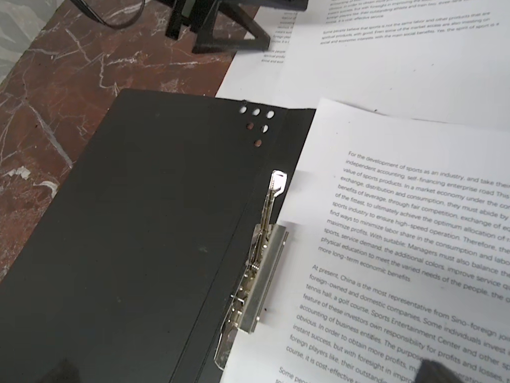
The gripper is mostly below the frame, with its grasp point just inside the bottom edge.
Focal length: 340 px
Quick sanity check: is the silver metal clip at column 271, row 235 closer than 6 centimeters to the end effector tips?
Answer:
no
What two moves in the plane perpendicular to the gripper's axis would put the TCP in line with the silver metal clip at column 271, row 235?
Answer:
right: 2.2 centimeters, then down: 4.8 centimeters
